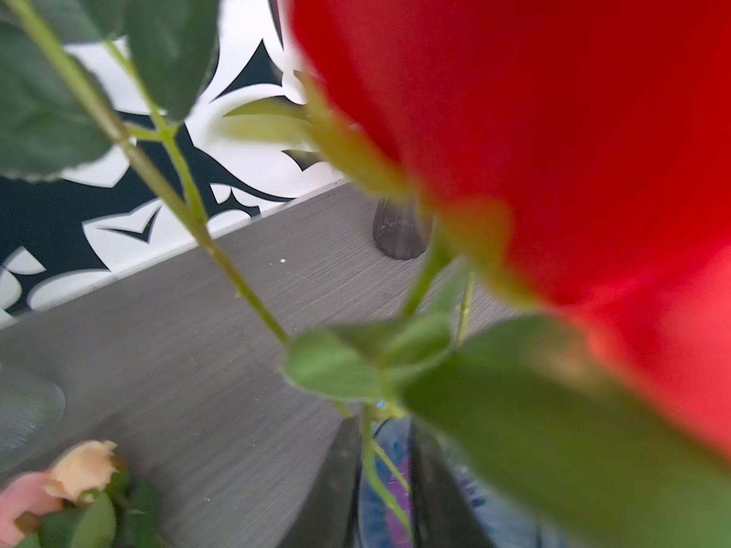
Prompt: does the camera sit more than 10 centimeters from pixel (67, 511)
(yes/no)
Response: Yes.

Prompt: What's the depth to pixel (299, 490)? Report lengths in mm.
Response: 330 millimeters.

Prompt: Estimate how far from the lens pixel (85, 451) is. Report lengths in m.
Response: 0.306 meters.

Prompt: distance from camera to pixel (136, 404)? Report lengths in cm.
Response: 37.5 centimeters.

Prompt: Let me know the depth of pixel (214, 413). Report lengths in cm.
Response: 37.2 centimeters.

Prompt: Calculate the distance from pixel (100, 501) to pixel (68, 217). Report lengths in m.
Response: 0.339 meters.

